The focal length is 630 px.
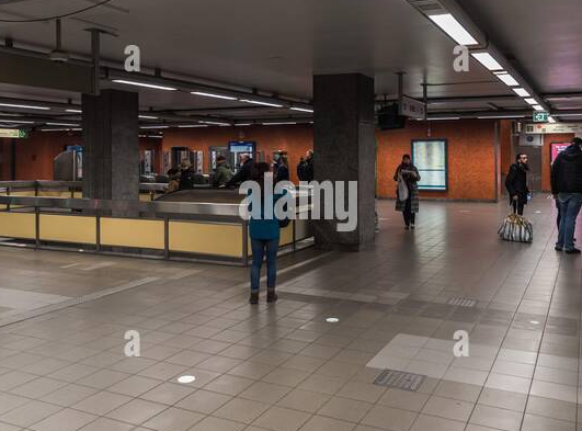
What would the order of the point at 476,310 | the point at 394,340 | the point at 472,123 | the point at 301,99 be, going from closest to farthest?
the point at 394,340, the point at 476,310, the point at 301,99, the point at 472,123

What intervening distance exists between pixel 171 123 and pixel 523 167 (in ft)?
49.1

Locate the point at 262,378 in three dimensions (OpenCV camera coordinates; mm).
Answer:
(-209, 1219, 4623)

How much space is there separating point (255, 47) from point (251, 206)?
3634mm

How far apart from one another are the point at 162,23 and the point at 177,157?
18241 millimetres

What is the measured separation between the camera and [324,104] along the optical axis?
11.9 meters

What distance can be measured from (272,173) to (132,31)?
3.03 metres

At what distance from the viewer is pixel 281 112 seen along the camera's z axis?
21.4 meters

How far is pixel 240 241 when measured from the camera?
980cm

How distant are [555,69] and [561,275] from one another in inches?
199

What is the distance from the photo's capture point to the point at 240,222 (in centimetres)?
990

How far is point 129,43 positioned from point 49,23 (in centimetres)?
145

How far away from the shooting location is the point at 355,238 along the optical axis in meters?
11.4

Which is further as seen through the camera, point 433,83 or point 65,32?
point 433,83

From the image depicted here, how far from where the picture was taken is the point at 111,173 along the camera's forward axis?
1314 centimetres

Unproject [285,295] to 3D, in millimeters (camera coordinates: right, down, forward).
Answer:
(-63, 993, 7669)

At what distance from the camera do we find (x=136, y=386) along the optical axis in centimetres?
446

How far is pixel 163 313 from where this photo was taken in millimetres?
6764

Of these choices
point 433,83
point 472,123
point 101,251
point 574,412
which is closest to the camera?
point 574,412

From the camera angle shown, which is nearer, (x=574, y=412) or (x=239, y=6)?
(x=574, y=412)

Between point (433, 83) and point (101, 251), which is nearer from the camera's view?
point (101, 251)

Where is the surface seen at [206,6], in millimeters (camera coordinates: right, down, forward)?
(-936, -2312, 7232)

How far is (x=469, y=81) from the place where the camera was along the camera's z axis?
13.2 meters
